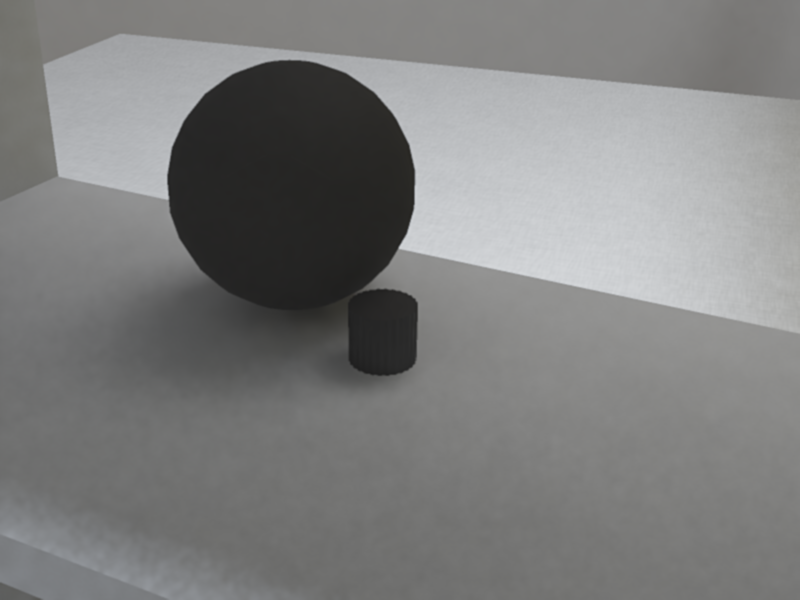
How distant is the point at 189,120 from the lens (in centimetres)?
26.9

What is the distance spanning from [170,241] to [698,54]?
9.256 ft

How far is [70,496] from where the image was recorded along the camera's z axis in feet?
0.715

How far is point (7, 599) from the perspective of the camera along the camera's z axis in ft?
1.339

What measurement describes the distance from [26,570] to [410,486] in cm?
7.9

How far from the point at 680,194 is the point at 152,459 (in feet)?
2.870

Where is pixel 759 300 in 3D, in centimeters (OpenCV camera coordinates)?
(28.2, 0.0, 82.7)

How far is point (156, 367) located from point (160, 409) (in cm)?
2.0

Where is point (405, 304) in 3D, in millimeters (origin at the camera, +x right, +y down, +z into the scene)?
(1, 1, 264)

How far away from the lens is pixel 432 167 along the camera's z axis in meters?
1.086

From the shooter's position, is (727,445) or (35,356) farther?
(35,356)

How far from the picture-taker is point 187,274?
0.313 metres

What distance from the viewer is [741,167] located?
1.102 meters

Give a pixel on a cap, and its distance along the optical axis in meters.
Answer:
(382, 332), 0.257 meters

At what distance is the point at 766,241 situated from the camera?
0.931 meters

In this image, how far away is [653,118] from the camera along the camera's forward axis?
1251mm

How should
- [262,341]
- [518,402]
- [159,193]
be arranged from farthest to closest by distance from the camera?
[159,193] > [262,341] > [518,402]

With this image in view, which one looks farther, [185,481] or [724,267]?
[724,267]
